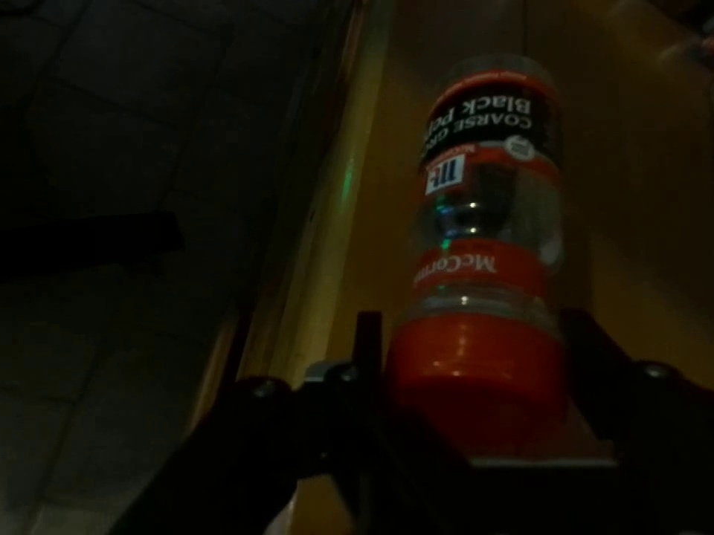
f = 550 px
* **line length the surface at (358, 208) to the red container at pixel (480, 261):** 0.080 meters
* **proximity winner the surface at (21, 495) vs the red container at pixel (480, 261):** the red container at pixel (480, 261)
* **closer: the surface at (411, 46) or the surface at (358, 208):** the surface at (358, 208)
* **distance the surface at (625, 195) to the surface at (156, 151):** 1.043 meters
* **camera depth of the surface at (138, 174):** 1.114 meters
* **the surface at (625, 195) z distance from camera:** 0.292 meters
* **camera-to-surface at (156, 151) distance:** 1.148 meters
